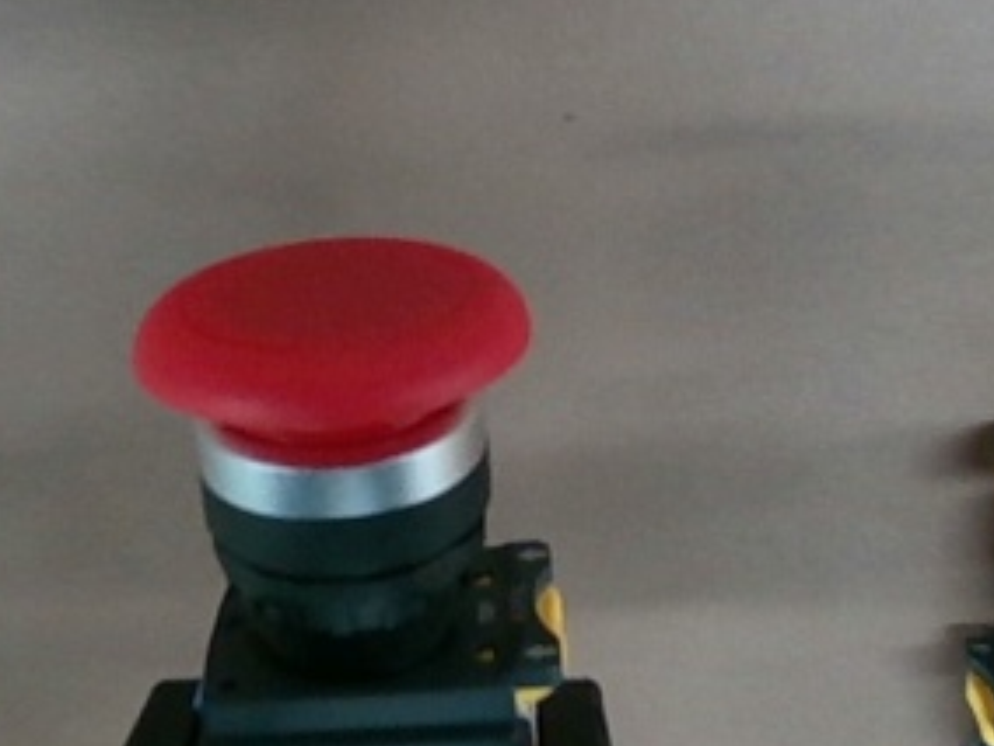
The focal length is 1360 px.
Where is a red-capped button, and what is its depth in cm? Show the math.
Pixel: (334, 355)
Edges: (134, 351), (523, 351)
Span in the image = 523 − 134 = 389 px
Physical span ≈ 3.8 cm
Depth = focal length × physical span ÷ span in the image = 1360 × 3.8 ÷ 389 = 13.3 cm
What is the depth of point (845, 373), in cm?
20.2
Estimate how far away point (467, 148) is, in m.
0.195
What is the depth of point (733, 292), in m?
0.199
